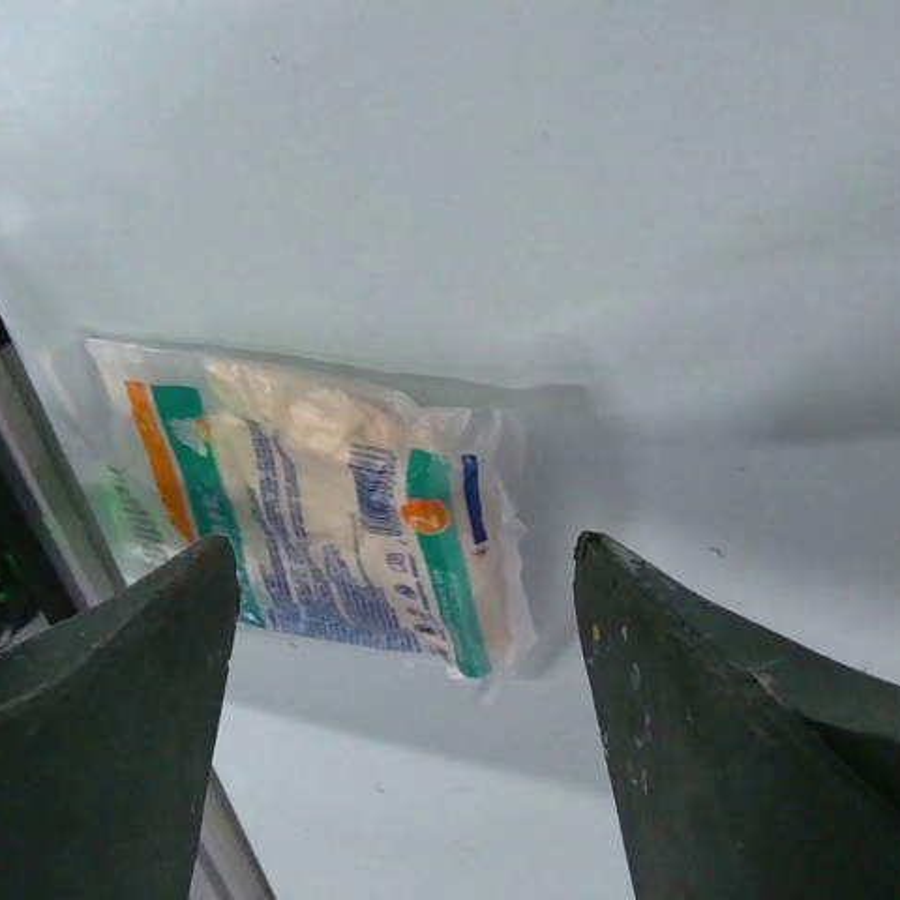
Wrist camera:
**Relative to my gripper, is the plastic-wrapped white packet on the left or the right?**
left

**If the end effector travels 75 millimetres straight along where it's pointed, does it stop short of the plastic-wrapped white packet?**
no

